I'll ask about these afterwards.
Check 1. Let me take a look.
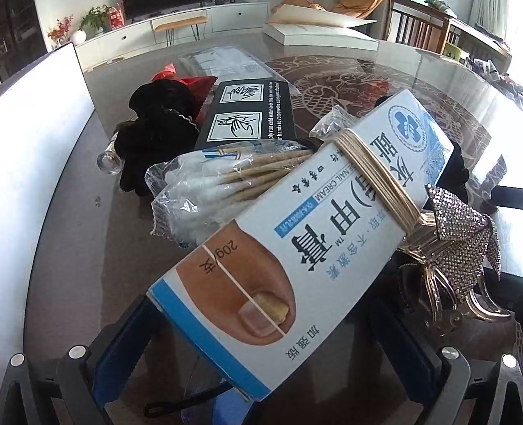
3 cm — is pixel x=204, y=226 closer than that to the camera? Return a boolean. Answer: False
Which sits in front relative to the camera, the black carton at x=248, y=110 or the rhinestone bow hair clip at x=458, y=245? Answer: The rhinestone bow hair clip.
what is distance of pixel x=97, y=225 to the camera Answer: 14.2 cm.
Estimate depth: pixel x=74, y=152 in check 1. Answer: 19.6 cm.
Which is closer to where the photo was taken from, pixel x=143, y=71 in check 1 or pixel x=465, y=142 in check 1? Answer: Pixel x=465, y=142 in check 1.
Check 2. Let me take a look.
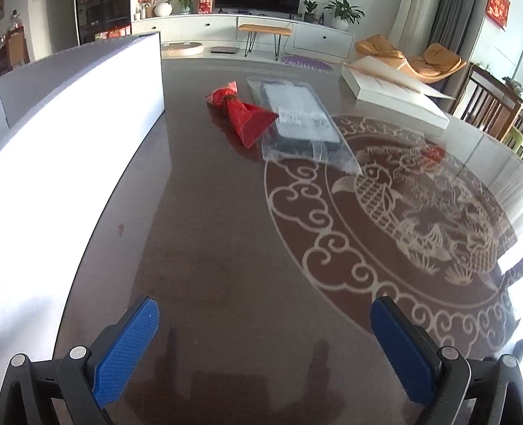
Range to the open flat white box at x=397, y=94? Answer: 37.4 cm.
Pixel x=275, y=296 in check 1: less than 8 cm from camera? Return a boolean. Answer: True
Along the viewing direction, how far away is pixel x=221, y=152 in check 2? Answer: 23.1 cm.
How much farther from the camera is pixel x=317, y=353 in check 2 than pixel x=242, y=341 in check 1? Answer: 7.1 cm.
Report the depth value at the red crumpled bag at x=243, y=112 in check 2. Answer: 23.8 cm.
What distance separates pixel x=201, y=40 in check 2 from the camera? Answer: 216.2 cm.
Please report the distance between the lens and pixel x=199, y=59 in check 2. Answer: 43.5 cm.
